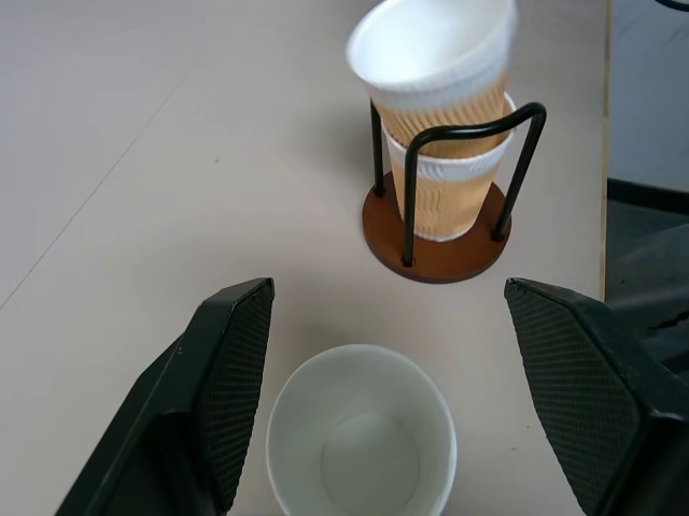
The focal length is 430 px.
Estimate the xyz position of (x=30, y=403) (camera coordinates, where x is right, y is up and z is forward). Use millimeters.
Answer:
(-208, -96, 277)

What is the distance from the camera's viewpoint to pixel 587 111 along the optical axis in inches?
14.02

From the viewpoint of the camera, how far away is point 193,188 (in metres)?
0.355

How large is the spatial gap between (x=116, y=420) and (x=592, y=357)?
74mm

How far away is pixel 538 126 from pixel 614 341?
160 mm

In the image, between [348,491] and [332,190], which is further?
[332,190]

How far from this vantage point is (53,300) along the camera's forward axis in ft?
1.033

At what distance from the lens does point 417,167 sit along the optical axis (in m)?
0.216

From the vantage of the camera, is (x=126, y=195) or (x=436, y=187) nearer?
(x=436, y=187)

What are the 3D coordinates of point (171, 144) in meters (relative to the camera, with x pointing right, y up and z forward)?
(-0.158, 0.105, 0.385)

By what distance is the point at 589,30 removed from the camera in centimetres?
40.7

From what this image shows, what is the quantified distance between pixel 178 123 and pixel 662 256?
0.496 metres

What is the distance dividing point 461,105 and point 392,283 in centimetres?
13.5

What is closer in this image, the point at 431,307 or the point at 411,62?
the point at 411,62

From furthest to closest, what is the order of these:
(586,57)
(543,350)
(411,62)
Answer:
(586,57) > (411,62) > (543,350)

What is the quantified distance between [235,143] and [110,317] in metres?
0.178

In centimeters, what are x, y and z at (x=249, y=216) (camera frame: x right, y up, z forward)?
(-7.5, 3.4, 33.4)

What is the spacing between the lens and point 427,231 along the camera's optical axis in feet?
0.947

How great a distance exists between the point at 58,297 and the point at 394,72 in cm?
29.0

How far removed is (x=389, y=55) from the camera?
205 mm

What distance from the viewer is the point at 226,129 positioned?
386 millimetres

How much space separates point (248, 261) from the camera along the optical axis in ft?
1.028

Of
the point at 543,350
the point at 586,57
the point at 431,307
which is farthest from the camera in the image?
the point at 586,57
